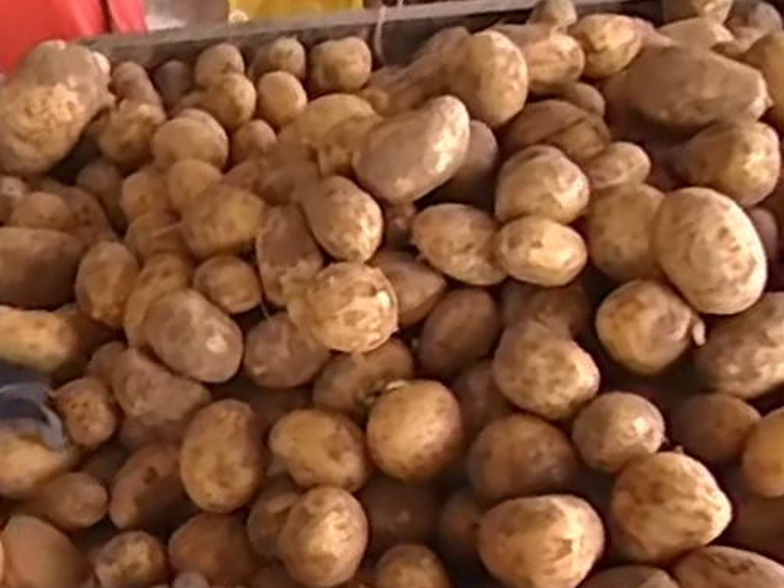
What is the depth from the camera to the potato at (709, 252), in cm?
55.9
